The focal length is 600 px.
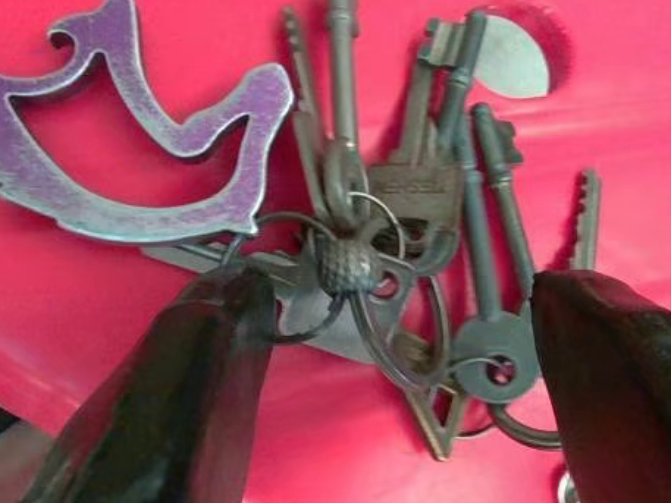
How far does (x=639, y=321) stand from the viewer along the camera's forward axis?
0.225 feet

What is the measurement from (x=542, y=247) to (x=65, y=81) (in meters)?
0.11

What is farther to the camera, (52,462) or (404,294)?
(404,294)

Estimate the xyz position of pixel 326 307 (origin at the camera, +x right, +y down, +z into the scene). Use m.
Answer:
(-0.002, 0.010, 0.110)

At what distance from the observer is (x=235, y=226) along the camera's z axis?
101 millimetres

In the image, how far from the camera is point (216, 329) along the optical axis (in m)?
0.07

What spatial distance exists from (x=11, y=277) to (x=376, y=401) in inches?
2.75

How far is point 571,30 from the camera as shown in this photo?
0.460 ft

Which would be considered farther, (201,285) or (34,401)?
(34,401)

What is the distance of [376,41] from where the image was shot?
12.3 centimetres

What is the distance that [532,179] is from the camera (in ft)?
0.45

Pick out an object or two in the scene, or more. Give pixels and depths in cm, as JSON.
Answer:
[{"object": "purple bird-shaped fob", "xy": [122, 132], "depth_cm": 10.9}]

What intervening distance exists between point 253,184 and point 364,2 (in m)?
0.05

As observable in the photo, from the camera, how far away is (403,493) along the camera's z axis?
0.12 meters

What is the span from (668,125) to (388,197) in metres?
0.08

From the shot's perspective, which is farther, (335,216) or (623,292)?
(335,216)

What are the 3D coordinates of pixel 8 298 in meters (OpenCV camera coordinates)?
(-0.056, 0.008, 0.104)

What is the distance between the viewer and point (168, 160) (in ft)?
0.36
